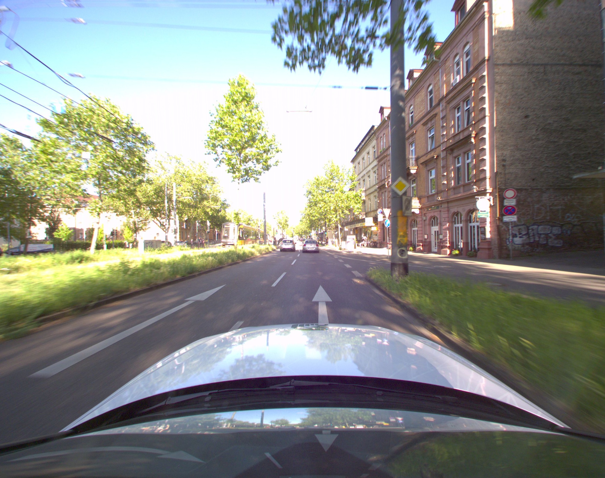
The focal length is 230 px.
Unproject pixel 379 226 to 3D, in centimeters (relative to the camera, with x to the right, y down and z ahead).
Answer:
(1004, -148, 3122)

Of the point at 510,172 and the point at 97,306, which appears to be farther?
the point at 510,172

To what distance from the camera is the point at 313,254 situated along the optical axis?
22377mm

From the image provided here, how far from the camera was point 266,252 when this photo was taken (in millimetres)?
22034

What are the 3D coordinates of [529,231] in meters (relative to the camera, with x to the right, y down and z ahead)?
(13.57, -0.36, 13.79)

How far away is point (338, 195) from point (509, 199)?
17976mm

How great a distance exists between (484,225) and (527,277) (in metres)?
7.40

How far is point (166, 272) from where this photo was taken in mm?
7693

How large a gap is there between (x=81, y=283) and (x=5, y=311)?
207 centimetres

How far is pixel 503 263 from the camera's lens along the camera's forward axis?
482 inches

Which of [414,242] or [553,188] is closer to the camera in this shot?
[553,188]

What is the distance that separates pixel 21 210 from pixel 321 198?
1326 inches

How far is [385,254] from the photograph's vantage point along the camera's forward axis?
21.5 meters

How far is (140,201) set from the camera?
36248 millimetres

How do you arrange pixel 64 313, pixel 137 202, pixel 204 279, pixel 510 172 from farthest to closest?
1. pixel 137 202
2. pixel 510 172
3. pixel 204 279
4. pixel 64 313

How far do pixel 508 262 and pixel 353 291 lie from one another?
11.3m

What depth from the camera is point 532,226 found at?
13.8 metres

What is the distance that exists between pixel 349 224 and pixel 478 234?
2520 cm

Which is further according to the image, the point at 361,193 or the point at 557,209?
the point at 361,193

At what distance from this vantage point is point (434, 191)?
71.2 ft

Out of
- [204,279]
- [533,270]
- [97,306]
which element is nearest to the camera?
[97,306]

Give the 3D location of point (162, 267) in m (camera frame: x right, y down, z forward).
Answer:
(-5.29, 1.07, 8.29)

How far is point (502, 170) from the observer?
45.0 ft
